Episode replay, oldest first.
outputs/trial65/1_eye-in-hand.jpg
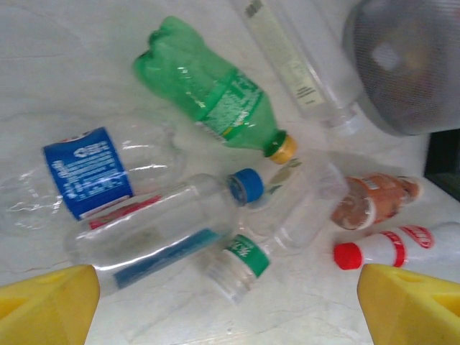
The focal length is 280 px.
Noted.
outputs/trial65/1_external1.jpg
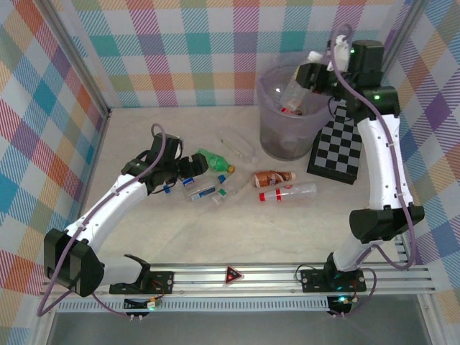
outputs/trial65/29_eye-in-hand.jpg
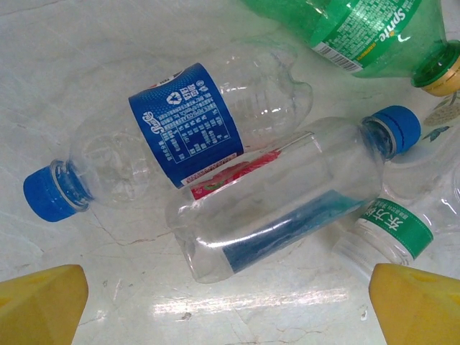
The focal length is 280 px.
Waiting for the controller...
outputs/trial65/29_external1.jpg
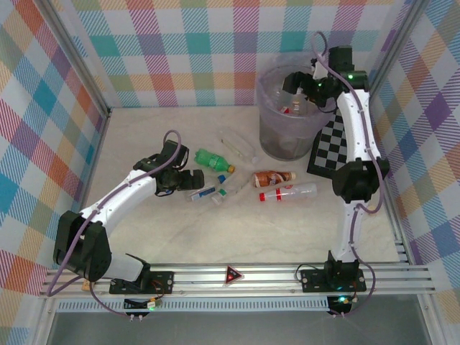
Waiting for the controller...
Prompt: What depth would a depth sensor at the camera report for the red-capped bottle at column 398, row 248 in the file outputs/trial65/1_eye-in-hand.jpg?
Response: 327 millimetres.

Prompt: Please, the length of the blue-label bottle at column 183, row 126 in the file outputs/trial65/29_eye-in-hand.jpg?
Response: Roughly 150 millimetres.

